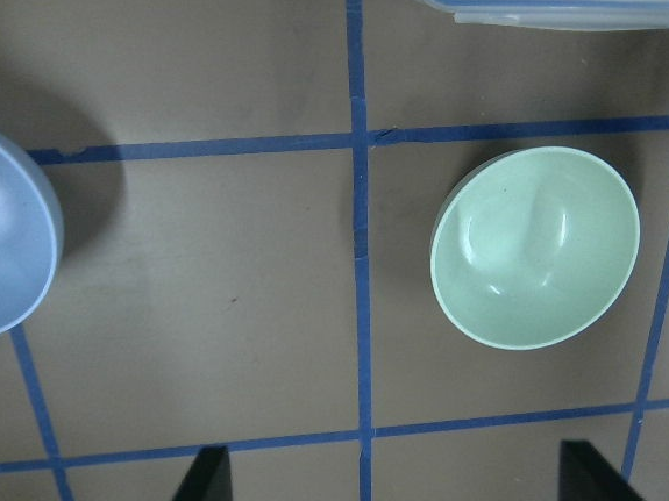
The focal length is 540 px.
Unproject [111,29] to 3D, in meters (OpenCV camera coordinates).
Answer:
(-0.131, -0.130, 0.324)

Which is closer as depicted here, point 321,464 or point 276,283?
point 276,283

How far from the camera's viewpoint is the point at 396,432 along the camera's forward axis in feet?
1.46

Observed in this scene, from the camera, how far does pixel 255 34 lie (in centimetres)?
33.0

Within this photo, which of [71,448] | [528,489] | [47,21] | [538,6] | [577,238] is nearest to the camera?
[538,6]

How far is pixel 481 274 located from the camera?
1.281 feet

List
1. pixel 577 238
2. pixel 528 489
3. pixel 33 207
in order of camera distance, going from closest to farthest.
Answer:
pixel 33 207, pixel 577 238, pixel 528 489

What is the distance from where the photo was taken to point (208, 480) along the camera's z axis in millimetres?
125

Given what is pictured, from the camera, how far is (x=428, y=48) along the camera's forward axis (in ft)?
1.11

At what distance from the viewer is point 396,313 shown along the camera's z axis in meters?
0.41

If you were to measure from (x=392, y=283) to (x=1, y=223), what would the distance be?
0.26 meters

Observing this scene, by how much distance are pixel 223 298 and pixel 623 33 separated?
0.32m

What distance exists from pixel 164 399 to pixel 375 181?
0.23 m

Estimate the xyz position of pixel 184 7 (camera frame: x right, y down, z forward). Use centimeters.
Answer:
(-8.8, -14.3, 32.3)

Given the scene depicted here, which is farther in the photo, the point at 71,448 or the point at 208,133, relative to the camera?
the point at 71,448

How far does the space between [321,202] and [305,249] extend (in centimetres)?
3.6

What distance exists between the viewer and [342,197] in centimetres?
37.0

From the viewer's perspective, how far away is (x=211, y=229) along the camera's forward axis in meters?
0.37

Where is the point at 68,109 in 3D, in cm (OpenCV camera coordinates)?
(-16.4, -8.7, 33.9)

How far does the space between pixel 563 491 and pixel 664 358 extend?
14.52 inches

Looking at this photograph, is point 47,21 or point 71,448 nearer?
point 47,21

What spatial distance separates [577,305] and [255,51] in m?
0.27

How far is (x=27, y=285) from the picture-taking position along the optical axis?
1.099 feet
